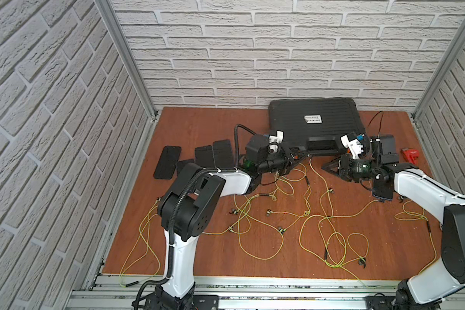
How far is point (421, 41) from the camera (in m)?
1.012
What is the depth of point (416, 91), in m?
1.184
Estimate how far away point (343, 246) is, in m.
0.868
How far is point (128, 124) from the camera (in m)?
1.080
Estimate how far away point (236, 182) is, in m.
0.680
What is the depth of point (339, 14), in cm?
93.0
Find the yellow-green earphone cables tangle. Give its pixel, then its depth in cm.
(303, 201), 96.8 cm
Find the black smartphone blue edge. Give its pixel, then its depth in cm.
(385, 185), 71.0 cm
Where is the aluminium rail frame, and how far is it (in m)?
(270, 301), 0.787 m
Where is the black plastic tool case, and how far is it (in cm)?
(309, 124), 110.5 cm
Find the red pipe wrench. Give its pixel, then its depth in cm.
(411, 154), 109.0 cm
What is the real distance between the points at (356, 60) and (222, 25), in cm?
51.7
